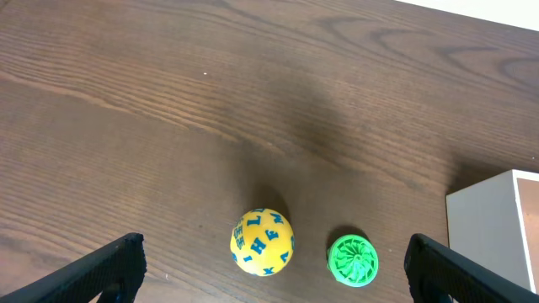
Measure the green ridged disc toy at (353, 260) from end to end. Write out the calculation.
Real span ≈ 5.3 cm
Edge pixels: (335, 279), (370, 244)
Apparent span = √((370 − 335)² + (279 − 244)²) = 49 px
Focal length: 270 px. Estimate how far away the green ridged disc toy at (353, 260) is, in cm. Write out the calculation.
Depth = focal length × real span / apparent span = 270 × 5.3 / 49 = 29.2 cm
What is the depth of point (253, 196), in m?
0.34
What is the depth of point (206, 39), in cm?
43.4
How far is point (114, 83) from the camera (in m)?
0.39
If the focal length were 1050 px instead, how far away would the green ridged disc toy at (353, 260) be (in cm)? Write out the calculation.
Depth = focal length × real span / apparent span = 1050 × 5.3 / 49 = 113.6 cm
